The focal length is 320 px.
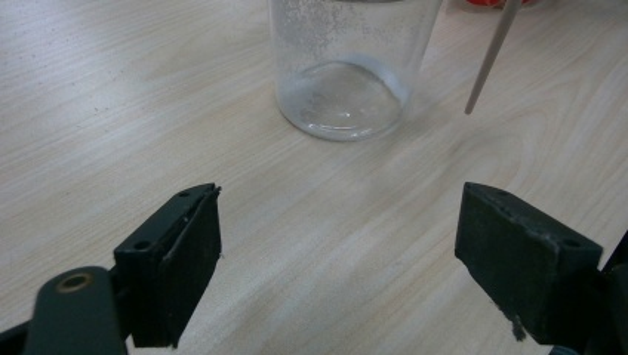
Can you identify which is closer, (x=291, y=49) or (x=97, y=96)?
(x=291, y=49)

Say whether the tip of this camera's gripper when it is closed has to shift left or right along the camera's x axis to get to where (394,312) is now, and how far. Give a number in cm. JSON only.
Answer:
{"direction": "right", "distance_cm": 2.0}

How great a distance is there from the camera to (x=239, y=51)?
217 mm

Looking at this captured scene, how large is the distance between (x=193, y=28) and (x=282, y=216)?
17.0 centimetres

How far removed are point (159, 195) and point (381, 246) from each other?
103mm

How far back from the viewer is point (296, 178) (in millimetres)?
156

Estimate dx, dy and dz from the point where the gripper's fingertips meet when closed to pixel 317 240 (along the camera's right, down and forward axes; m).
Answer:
(-0.008, 0.020, 0.025)

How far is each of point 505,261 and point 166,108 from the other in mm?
176

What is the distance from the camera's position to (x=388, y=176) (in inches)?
6.27

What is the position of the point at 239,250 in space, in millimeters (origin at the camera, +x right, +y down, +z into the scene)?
(-30, 31, 133)

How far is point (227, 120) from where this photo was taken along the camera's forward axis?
177mm

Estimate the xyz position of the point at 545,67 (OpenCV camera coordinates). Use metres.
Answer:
(0.162, -0.076, 0.220)

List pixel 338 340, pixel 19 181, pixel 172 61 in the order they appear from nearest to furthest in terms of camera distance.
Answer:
pixel 338 340
pixel 19 181
pixel 172 61

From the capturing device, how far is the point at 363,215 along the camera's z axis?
146mm

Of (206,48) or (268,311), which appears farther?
(206,48)

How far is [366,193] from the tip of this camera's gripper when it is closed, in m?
0.043

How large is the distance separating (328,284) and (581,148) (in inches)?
6.25

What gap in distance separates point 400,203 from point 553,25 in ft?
0.768

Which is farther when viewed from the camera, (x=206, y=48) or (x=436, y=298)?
(x=206, y=48)

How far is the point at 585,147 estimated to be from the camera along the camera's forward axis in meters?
0.173

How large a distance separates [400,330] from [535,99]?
0.169 metres

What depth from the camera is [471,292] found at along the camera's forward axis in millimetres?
126

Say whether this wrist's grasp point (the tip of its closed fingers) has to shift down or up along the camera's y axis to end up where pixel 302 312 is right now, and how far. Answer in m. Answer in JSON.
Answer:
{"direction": "down", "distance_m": 0.044}

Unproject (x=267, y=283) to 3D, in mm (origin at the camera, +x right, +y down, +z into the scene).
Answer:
(-18, 42, 125)

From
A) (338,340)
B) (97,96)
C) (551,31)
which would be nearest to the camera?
(338,340)

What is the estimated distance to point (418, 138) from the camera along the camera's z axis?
174mm

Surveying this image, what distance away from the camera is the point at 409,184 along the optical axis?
157 mm
